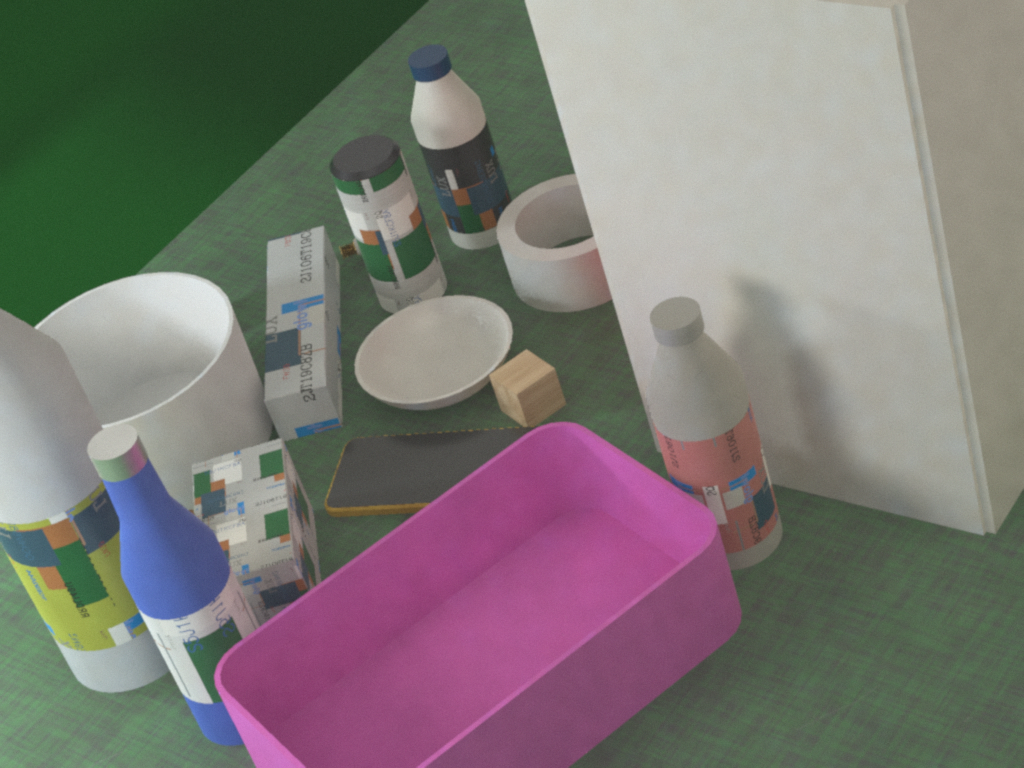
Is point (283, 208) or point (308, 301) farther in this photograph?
point (283, 208)

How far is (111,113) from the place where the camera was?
6.474 feet

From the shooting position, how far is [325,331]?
165.0 centimetres

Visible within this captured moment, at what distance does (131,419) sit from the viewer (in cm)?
153.6

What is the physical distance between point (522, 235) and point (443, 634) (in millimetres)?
373

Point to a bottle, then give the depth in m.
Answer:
(711, 432), 1.346 m

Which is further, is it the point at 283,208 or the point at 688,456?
the point at 283,208

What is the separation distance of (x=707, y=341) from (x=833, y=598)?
0.18 m

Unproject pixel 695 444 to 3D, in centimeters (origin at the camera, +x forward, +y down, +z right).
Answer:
(135.2, 3.6, 10.9)

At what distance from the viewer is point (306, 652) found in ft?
4.60

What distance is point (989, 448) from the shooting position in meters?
1.35

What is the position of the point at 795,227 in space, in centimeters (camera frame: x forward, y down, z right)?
(129.7, -8.9, 16.1)

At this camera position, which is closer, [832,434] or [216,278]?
[832,434]

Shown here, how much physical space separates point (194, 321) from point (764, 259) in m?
0.52

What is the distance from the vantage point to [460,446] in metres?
1.56

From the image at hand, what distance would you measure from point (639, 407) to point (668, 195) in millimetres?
255

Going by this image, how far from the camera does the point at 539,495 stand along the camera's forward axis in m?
1.47

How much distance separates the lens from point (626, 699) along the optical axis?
4.395ft
